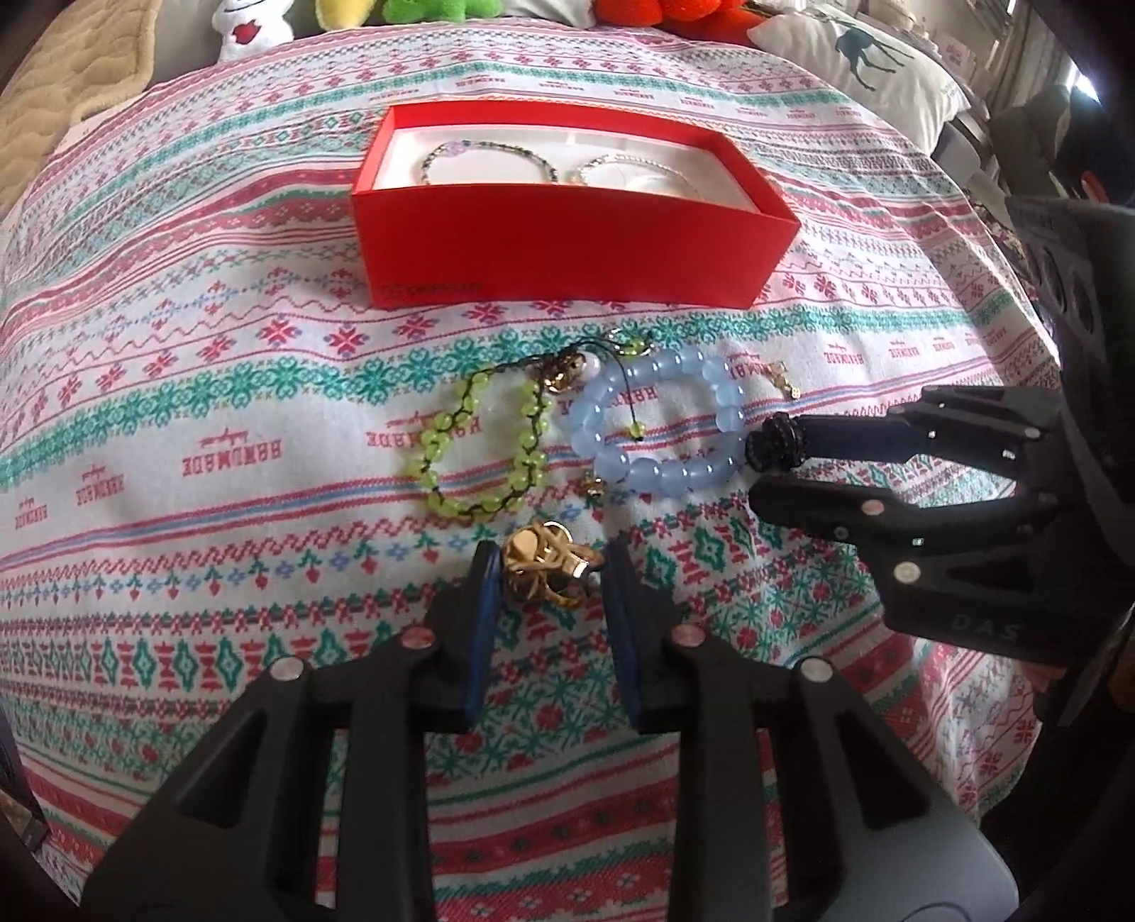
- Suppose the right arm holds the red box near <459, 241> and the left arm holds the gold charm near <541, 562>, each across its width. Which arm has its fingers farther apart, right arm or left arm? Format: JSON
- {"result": "right arm"}
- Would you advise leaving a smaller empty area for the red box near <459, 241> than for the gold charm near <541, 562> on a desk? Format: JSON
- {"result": "no"}
